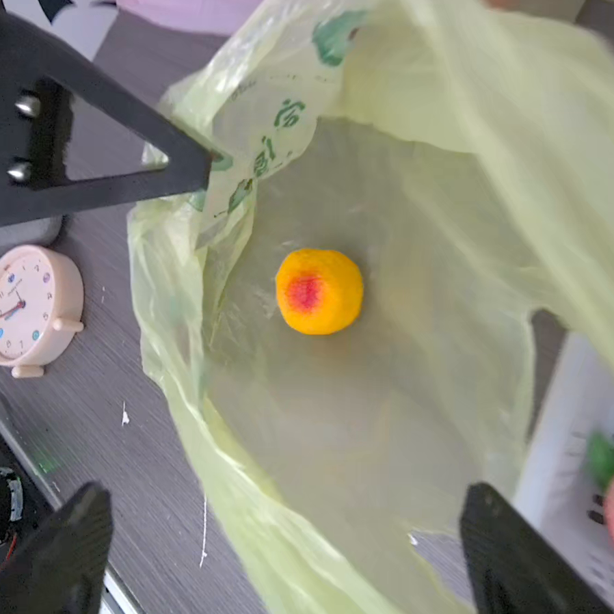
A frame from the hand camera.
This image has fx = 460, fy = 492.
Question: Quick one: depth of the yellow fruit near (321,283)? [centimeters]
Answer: Roughly 35.1 centimeters

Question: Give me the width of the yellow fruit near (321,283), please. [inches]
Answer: Roughly 2.7 inches

